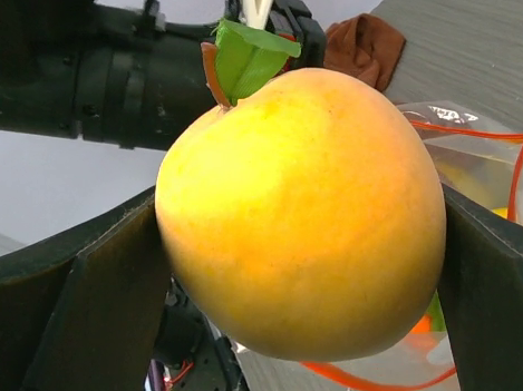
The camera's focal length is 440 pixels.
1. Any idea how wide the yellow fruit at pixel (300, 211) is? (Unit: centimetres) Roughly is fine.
7
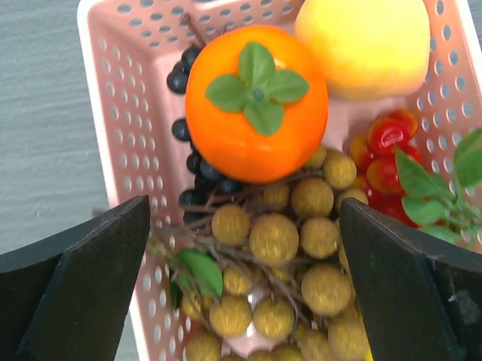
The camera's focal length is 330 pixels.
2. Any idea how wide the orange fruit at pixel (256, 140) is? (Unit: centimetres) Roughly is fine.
8
